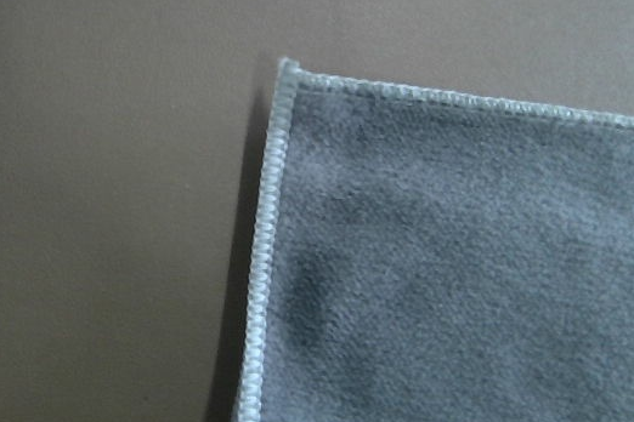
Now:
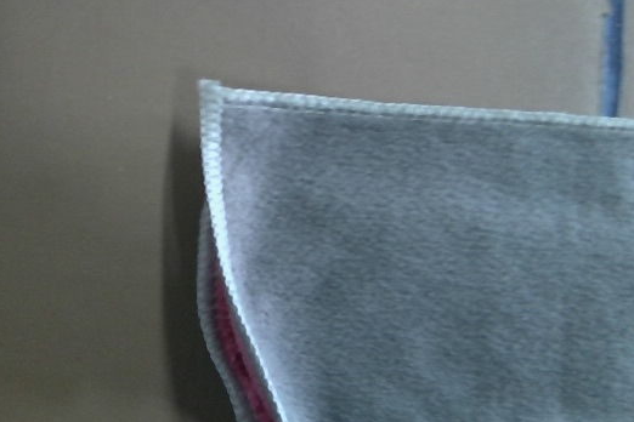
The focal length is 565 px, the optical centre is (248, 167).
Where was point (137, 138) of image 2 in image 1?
[204, 150]
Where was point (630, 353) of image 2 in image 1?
out of view
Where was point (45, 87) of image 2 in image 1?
[103, 94]
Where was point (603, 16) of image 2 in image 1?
out of view
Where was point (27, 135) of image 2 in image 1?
[84, 147]
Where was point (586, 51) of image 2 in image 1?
out of view
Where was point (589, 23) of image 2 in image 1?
out of view
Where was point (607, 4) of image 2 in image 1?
out of view
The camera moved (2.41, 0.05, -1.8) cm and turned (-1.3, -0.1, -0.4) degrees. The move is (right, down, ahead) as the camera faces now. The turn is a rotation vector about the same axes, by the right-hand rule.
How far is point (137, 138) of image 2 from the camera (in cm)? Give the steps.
In image 1: (204, 150)
Lens distortion: small
With the camera's turn undone = (204, 150) rotated by (1.3, 0.1, 0.4) degrees = (205, 137)
Parallax in x = 205 - 137 = 68 px
Pixels from centre = 205 - 248 = -43 px
Depth = (focal length * move right - pixels from centre * move ahead) / parallax = (565 * 2.41 - (-43) * (-1.8)) / 68 = (1361.65 - 77.4) / 68 = 1284.25 / 68 = 18.9 cm
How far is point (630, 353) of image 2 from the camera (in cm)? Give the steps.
In image 1: out of view, so can't triangulate
Depth by eye ≈ 20.1 cm
